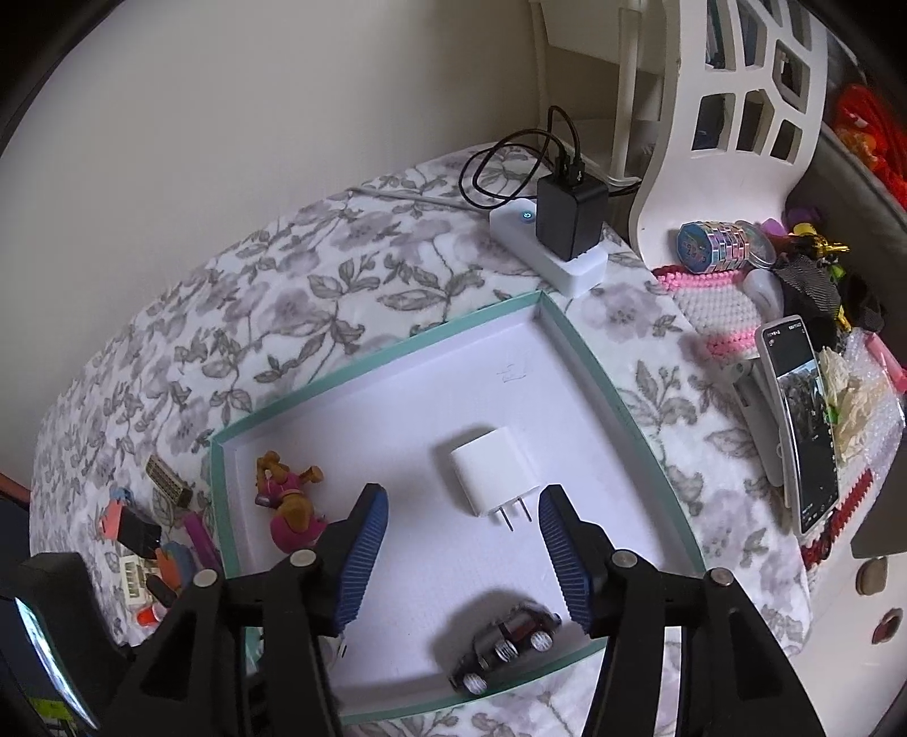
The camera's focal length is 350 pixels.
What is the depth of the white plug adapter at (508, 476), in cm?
20.3
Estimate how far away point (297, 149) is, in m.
0.35
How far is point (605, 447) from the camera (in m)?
0.22
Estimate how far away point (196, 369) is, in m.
0.31
